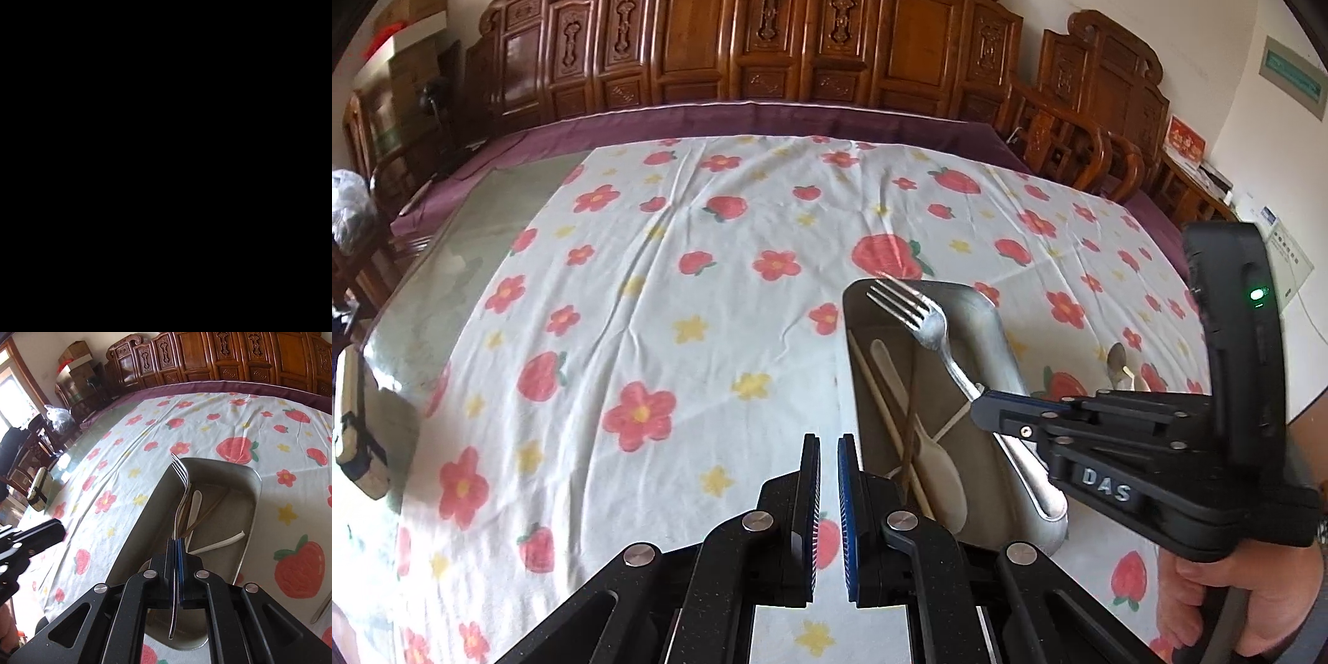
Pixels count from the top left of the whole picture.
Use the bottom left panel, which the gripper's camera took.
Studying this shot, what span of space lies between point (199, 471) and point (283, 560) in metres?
0.163

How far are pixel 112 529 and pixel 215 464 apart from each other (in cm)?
19.2

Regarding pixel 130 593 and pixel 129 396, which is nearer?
pixel 130 593

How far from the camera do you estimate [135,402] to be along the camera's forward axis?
0.629 metres

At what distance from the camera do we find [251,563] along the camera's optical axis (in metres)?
0.153

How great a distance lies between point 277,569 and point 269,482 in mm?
129

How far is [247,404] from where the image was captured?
1.110 ft

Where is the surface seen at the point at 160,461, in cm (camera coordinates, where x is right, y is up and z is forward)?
(-1.1, 7.3, 30.8)

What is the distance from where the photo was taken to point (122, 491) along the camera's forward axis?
29.6 centimetres

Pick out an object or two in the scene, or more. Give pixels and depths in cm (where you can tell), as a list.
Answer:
- steel tray (253, 495): 18.9 cm
- white spoon (195, 500): 21.8 cm
- metal fork (180, 475)

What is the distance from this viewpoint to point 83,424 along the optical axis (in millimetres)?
1203

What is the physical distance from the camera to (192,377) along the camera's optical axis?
0.924 metres

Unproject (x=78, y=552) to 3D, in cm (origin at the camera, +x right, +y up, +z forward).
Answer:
(-16.7, -10.0, 25.3)

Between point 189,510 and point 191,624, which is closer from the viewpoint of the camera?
point 191,624

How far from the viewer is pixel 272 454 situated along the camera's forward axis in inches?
8.82

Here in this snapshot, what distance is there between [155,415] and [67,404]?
4.984ft

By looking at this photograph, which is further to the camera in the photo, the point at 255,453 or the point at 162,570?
the point at 255,453

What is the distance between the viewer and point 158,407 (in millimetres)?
487
